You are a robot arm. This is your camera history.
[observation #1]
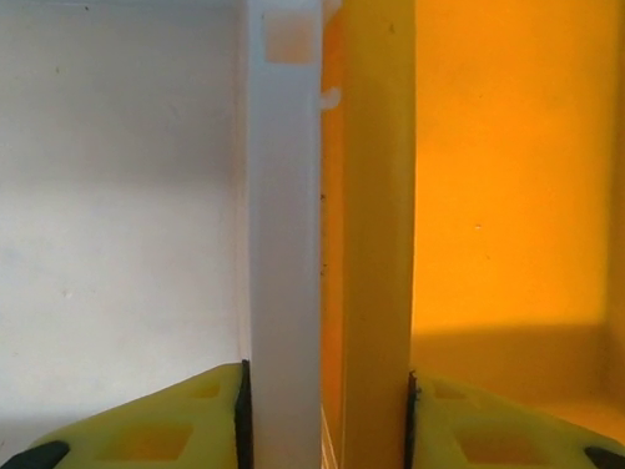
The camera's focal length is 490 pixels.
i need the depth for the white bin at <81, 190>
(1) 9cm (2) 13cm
2
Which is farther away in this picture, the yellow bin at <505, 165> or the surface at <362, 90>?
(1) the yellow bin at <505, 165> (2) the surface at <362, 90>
1
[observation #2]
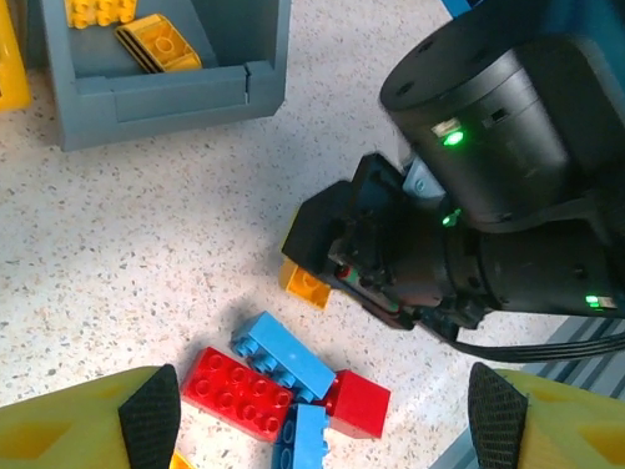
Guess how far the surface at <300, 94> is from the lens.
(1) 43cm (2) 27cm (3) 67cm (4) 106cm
1
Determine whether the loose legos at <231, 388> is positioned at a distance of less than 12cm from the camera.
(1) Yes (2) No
2
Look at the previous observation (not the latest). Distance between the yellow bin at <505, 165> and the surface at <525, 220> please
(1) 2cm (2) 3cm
1
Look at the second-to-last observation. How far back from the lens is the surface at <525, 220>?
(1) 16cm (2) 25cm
1
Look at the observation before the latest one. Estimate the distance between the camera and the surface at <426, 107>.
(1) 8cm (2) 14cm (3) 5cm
2
